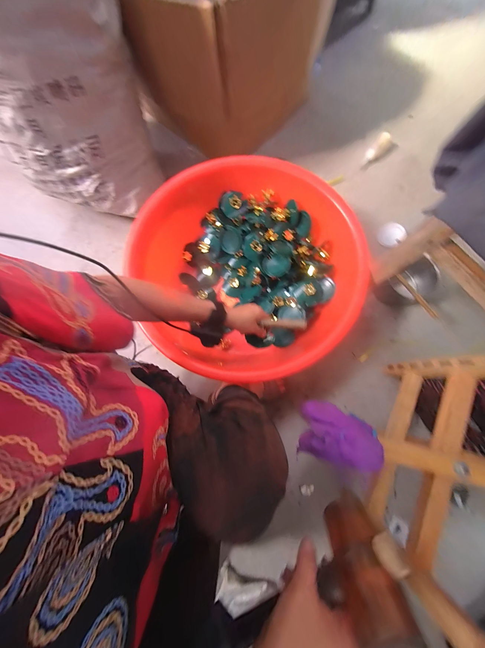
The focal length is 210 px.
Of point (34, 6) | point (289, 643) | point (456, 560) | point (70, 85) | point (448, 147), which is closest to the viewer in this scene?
point (289, 643)

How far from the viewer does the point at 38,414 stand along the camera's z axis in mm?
161

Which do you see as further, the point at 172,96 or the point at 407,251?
the point at 172,96

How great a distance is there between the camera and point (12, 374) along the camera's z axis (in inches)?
6.24

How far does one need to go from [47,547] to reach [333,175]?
1040mm

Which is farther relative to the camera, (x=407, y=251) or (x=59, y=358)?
(x=407, y=251)

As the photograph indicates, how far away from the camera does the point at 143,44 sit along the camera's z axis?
52.1 cm

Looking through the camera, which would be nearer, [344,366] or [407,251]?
[407,251]

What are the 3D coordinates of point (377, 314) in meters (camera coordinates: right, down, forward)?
(0.427, -0.030, 0.673)

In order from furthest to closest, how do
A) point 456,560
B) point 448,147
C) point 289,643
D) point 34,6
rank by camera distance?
point 456,560 > point 34,6 > point 448,147 > point 289,643

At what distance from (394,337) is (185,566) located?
0.719 m

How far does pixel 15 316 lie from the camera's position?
0.173 m

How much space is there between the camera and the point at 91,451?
18.6 centimetres

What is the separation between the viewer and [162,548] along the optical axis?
284mm

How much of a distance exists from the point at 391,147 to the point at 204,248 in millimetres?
767

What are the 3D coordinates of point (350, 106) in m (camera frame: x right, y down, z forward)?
(0.398, -0.806, 0.790)

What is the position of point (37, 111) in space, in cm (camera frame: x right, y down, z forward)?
(-44.1, -45.5, 45.8)

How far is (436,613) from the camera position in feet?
0.896

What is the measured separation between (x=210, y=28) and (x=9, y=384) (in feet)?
2.549

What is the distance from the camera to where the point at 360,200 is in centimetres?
75.5

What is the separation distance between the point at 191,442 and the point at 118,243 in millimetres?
750

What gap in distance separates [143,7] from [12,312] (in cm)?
72.2

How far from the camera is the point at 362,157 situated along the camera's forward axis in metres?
0.759
